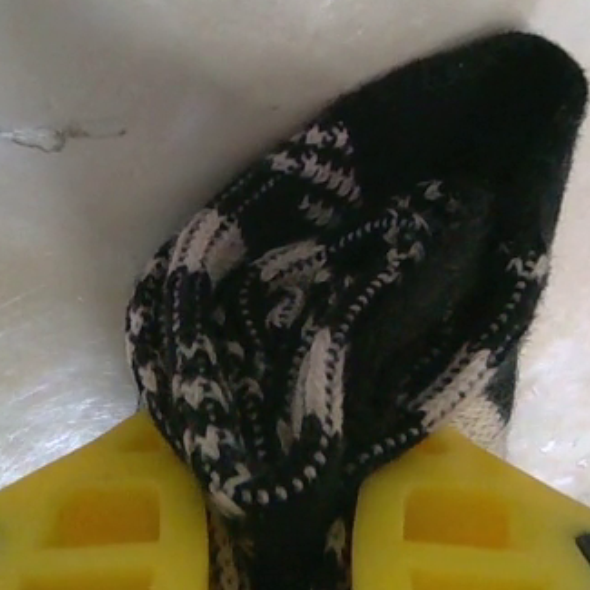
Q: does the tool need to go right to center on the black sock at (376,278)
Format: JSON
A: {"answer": true}
